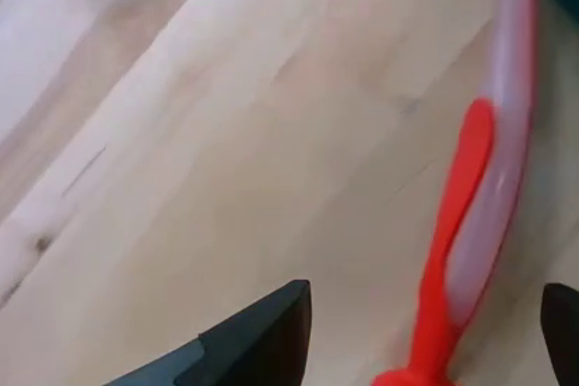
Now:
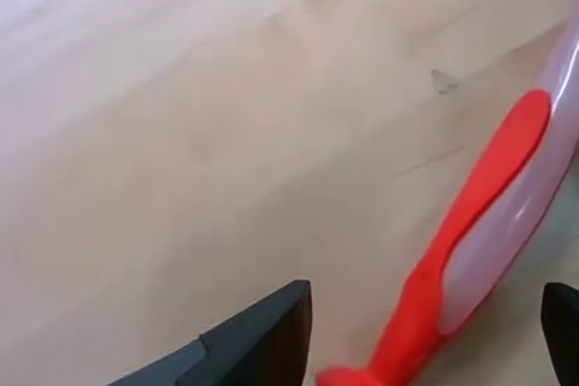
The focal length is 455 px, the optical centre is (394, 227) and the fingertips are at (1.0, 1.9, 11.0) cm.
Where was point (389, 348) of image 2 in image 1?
[420, 347]
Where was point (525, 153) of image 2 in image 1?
[483, 156]
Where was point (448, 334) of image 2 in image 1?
[462, 324]
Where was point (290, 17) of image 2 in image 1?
[267, 97]
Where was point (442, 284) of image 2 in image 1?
[445, 286]
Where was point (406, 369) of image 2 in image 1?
[437, 362]
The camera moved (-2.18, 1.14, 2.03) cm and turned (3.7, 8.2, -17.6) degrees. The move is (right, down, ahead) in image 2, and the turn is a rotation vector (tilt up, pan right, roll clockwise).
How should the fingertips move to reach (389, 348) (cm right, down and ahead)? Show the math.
In image 1: (420, 347)
Lens distortion: small
Corrected for the turn = (420, 347) rotated by (-3.7, -8.2, 17.6) degrees = (312, 372)
Shift in x = 312 - 389 = -77 px
Pixels from centre = 312 - 394 = -82 px
Depth = (focal length * move right - pixels from centre * move ahead) / shift = (455 * (-2.18) - (-82) * 2.03) / (-77) = (-991.9 - (-166.46)) / (-77) = -825.44 / (-77) = 10.7 cm
Right of the camera = (x - centre x) * depth / focal length = (389 - 394) * 10.7 / 455 = -0.1 cm
Down from the camera = (y - centre y) * depth / focal length = (348 - 227) * 10.7 / 455 = 2.8 cm
From the fingertips = (right, down, depth) - fingertips = (-0.1, 2.8, 10.7) - (1.0, 1.9, 11.0) = (-1.1, 0.9, -0.3) cm
Would the fingertips close on that exact spot? yes
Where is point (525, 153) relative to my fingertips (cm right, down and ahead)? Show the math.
In image 1: (483, 156)
Lens distortion: small
Corrected for the turn = (483, 156) rotated by (-3.7, -8.2, 17.6) degrees = (430, 206)
Shift in x = 430 - 525 = -95 px
Pixels from centre = 430 - 394 = 36 px
Depth = (focal length * move right - pixels from centre * move ahead) / shift = (455 * (-2.18) - 36 * 2.03) / (-95) = (-991.9 - 73.08) / (-95) = -1064.98 / (-95) = 11.2 cm
Right of the camera = (x - centre x) * depth / focal length = (525 - 394) * 11.2 / 455 = 3.2 cm
Down from the camera = (y - centre y) * depth / focal length = (153 - 227) * 11.2 / 455 = -1.8 cm
From the fingertips = (right, down, depth) - fingertips = (3.2, -1.8, 11.2) - (1.0, 1.9, 11.0) = (2.2, -3.7, 0.2) cm
Would the fingertips close on that exact spot? no
